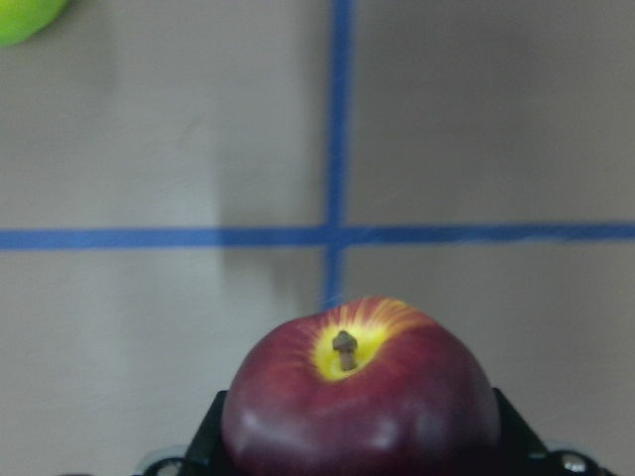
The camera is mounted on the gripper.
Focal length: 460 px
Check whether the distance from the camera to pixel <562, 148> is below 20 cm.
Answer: no
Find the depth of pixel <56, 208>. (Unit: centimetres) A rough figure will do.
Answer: Around 22 cm.
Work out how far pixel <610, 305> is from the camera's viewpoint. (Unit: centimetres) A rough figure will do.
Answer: 27 cm or so.
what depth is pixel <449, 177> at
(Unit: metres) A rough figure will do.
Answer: About 0.24 m.
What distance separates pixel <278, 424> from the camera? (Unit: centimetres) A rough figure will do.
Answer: It's 12 cm away.
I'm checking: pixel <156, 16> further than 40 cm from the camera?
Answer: no
